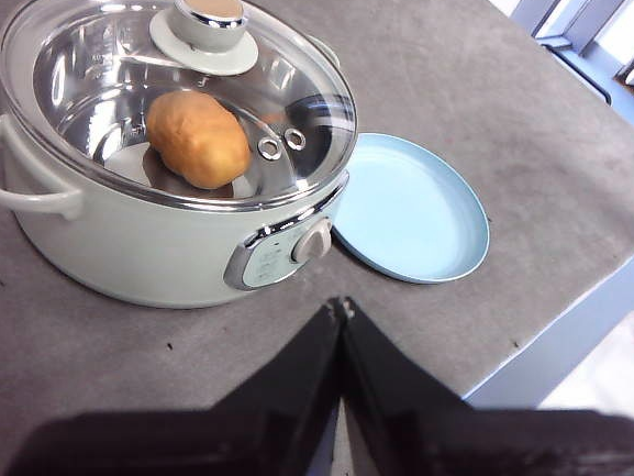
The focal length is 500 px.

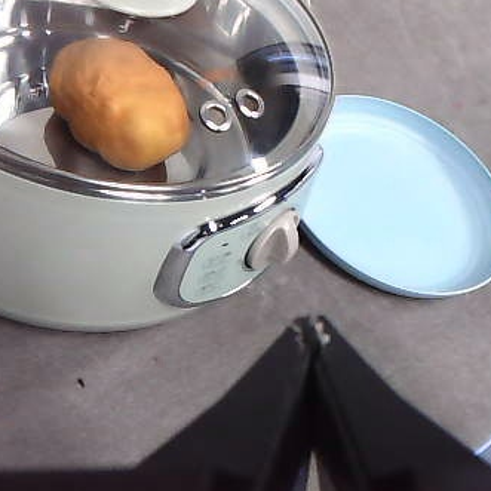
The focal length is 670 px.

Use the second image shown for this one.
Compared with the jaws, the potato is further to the left in the image.
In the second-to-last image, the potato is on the left.
